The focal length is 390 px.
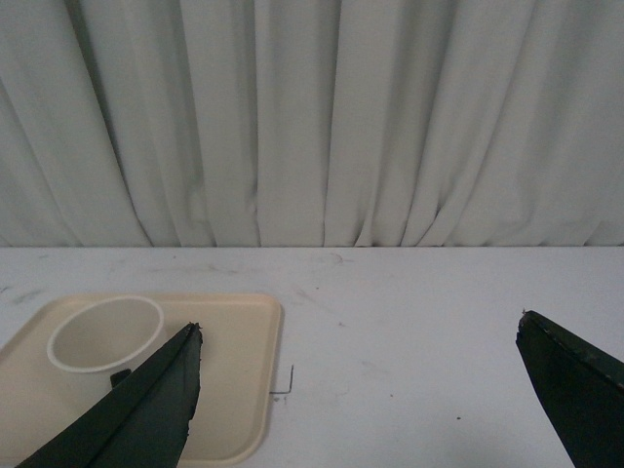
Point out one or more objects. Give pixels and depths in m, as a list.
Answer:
- mug [104, 332]: 0.392 m
- plate [234, 381]: 0.402 m

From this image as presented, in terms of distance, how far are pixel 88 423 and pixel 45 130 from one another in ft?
1.82

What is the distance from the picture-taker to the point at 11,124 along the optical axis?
503 millimetres

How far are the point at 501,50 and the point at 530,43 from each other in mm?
39

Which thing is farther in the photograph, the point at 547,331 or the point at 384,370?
the point at 384,370

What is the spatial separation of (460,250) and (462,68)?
0.918ft

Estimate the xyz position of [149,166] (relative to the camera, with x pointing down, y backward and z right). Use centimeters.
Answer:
(-10.1, -53.9, -22.7)

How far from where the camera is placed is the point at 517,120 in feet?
1.61

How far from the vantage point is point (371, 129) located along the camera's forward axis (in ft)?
1.61

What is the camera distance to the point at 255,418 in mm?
363

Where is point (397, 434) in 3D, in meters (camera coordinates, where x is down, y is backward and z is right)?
(0.178, -0.351, 0.077)

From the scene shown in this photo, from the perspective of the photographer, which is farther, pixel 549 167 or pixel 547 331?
pixel 549 167

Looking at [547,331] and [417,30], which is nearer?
[547,331]

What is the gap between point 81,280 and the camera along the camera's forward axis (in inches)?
22.05

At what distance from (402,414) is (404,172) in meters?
0.32

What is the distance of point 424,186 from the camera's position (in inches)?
21.46

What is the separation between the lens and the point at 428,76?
0.48 m

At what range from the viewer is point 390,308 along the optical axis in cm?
49.9
